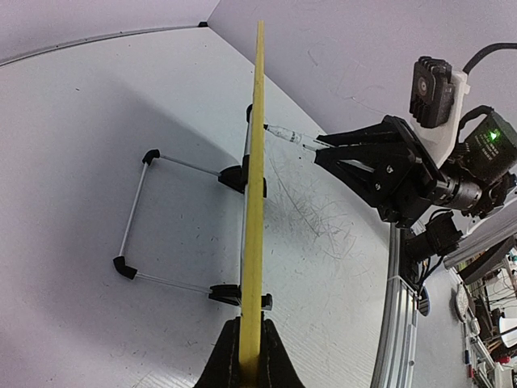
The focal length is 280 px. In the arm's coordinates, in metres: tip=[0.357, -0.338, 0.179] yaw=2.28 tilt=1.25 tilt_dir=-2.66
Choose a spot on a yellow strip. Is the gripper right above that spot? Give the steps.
Yellow strip: at (252, 271)
Where the gripper would land: (144, 357)
Error right in the image ≈ -0.014 m, after correcting for the viewing angle (in raw pixels, the point is right of the landing spot)
Error up in the image ≈ 0.013 m
Image right, in the arm's axes = (cos(yaw), sin(yaw)) = (cos(2.28), sin(2.28)) = (-0.651, 0.759)
Image up, in the arm's axes = (-sin(yaw), cos(yaw)) = (-0.759, -0.651)
Move = error right × image right + error up × image up = -0.014 × (-0.651, 0.759) + 0.013 × (-0.759, -0.651) = (-0.001, -0.019) m
New position = tip + move = (0.357, -0.338) + (-0.001, -0.019) = (0.356, -0.357) m
Length of the move = √((-0.001)² + (-0.019)²) = 0.019 m
Lined up (within 0.02 m)? 0.019 < 0.02, so yes
